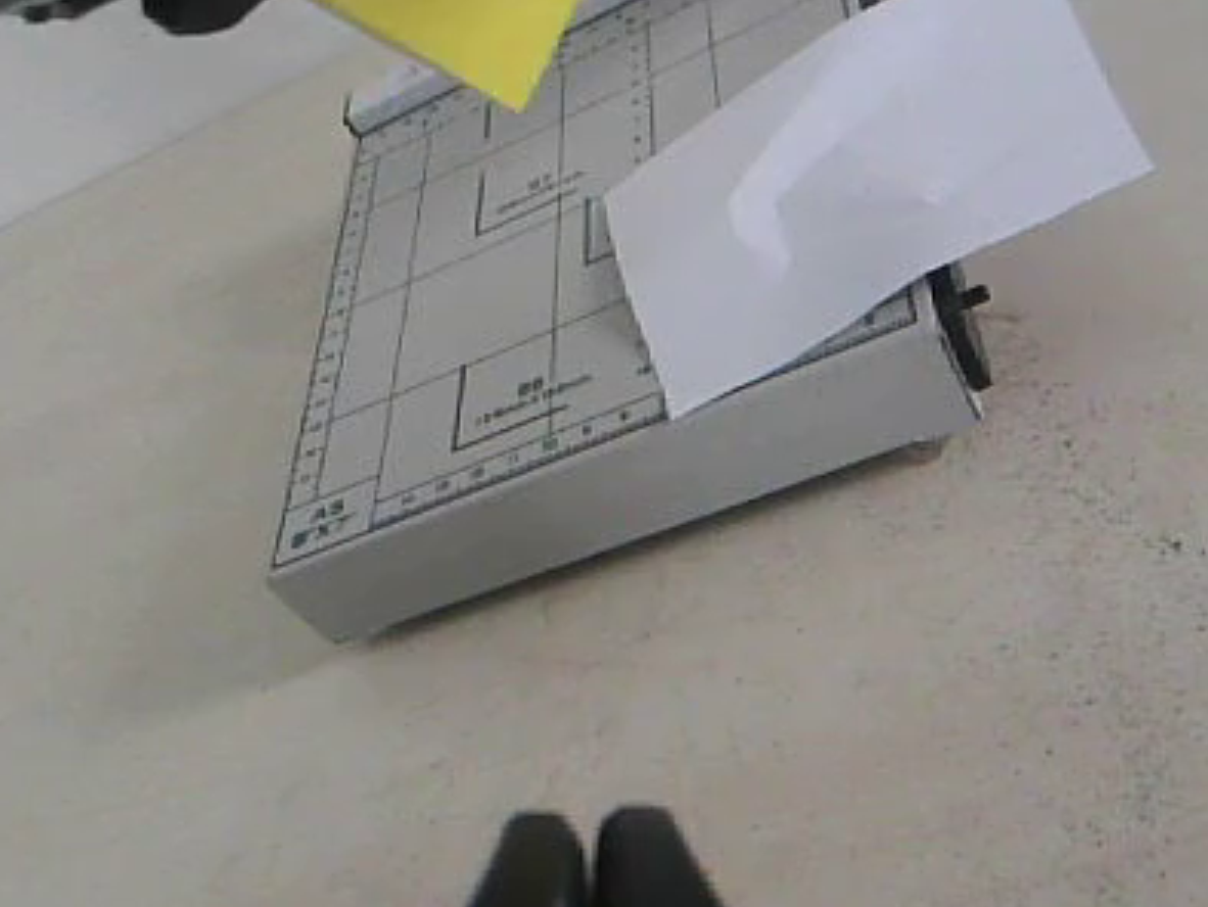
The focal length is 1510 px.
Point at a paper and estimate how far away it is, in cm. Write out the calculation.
Pixel: (951, 117)
Endpoints: (630, 292), (1090, 47)
Size in pixels = √((1090 - 630)² + (292 - 47)²) = 521 px
Real size ≈ 11.9 cm
Depth = focal length · real size / size in pixels = 1510 · 11.9 / 521 = 34.5 cm
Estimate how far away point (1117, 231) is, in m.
0.368
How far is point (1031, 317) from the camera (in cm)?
36.4
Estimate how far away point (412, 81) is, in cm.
51.3
